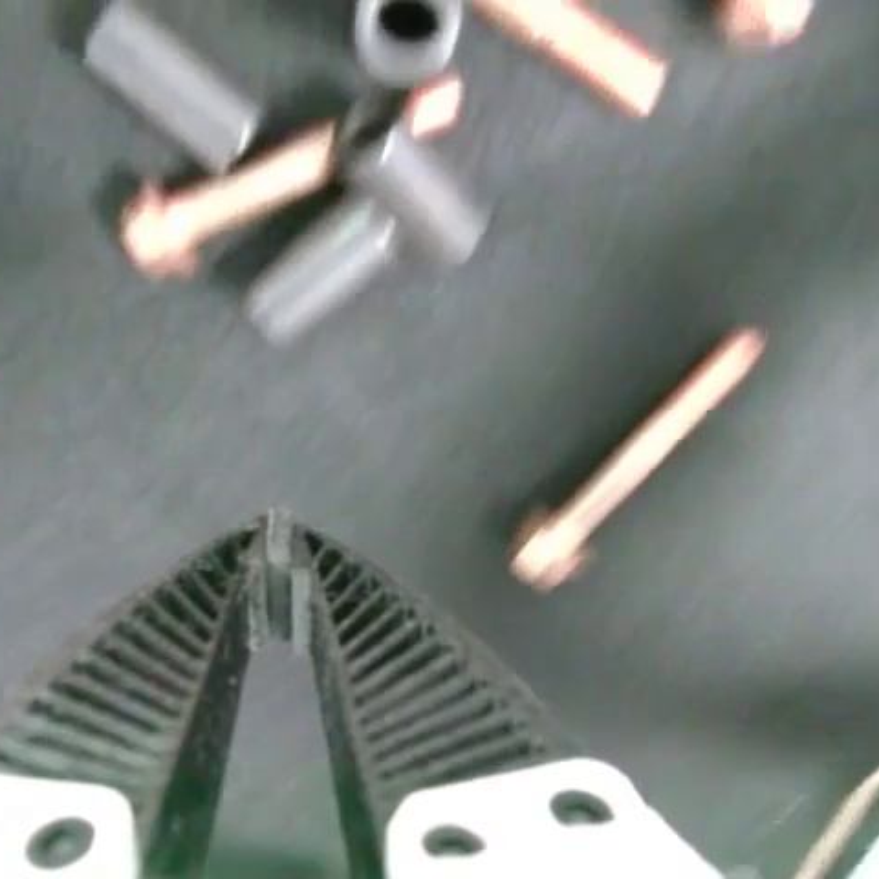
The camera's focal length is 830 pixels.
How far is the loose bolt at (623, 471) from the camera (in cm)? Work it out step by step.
Actual size ≈ 8.1 cm
Opposite edges: (517, 578), (762, 333)
Size in the image = √((762 - 517)² + (578 - 333)²) = 346 px
Depth = focal length × actual size / size in the image = 830 × 8.1 / 346 = 19.4 cm
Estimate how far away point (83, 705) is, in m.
0.087
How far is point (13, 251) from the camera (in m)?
0.180
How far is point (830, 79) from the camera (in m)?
0.157
